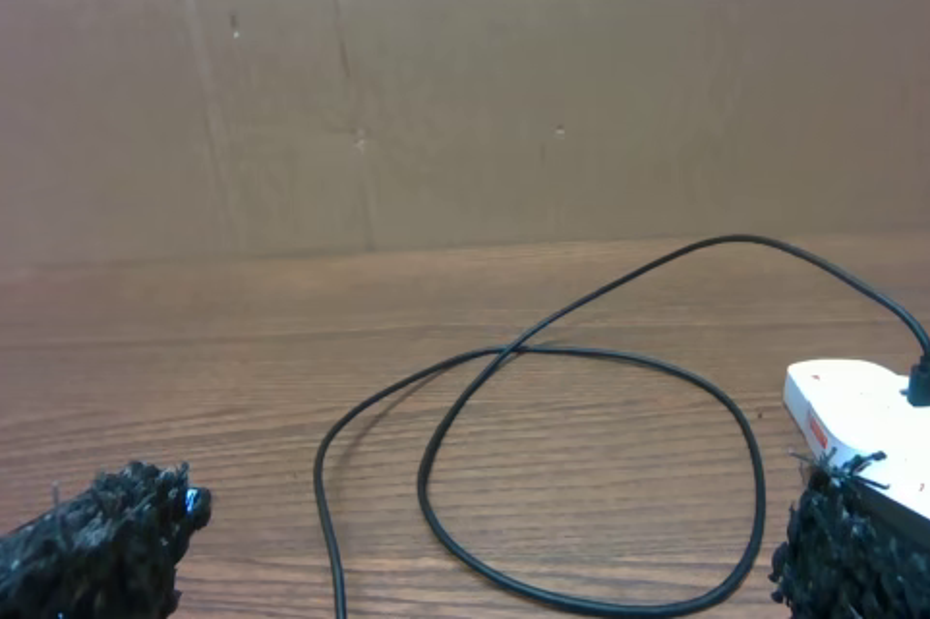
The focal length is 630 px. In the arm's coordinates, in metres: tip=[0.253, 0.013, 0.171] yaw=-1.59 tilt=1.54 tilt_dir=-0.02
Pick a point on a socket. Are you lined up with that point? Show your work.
Socket: pixel (890, 414)
Where the gripper would land, going straight down: below the image
Offset right in the image ~ 0.171 m
Offset up in the image ~ 0.158 m
Image right, in the arm's axes = (cos(yaw), sin(yaw)) = (cos(-1.59), sin(-1.59)) = (-0.019, -1.000)
Image up, in the arm's axes = (-sin(yaw), cos(yaw)) = (1.000, -0.019)
Move = offset right * image right + offset up * image up = 0.171 * (-0.019, -1.000) + 0.158 * (1.000, -0.019) = (0.155, -0.174) m
Goal = tip + move = (0.253, 0.013) + (0.155, -0.174) = (0.408, -0.161) m
Distance to move = sqrt(0.155**2 + (-0.174)**2) = 0.233 m
Lined up (within 0.02 m)? 0.233 >= 0.02, so no
